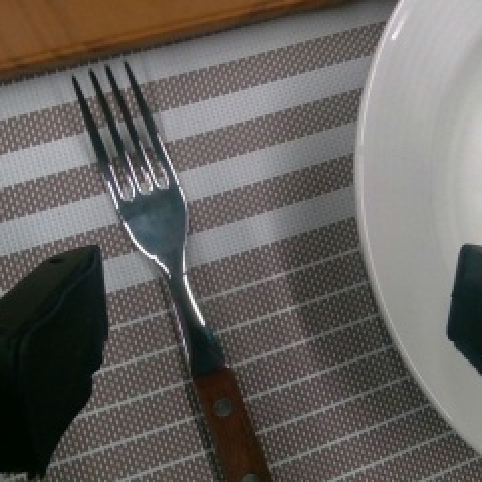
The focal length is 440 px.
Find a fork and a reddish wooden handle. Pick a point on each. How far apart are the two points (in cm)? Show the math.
Fork: pixel (139, 175), depth: about 15.4 cm
Reddish wooden handle: pixel (250, 460), depth: about 14.2 cm
Gap in the image plane: about 10.2 cm
Depth gap = 15.4 - 14.2 = 1.2 cm
Total distance = sqrt(gap in the image plane^2 + depth gap^2) = sqrt(10.2^2 + 1.2^2) = 10.3 cm
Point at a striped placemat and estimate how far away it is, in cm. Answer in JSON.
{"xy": [252, 87], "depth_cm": 16.1}
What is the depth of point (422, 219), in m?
0.14
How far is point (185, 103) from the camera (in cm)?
15.7
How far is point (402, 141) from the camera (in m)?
0.13
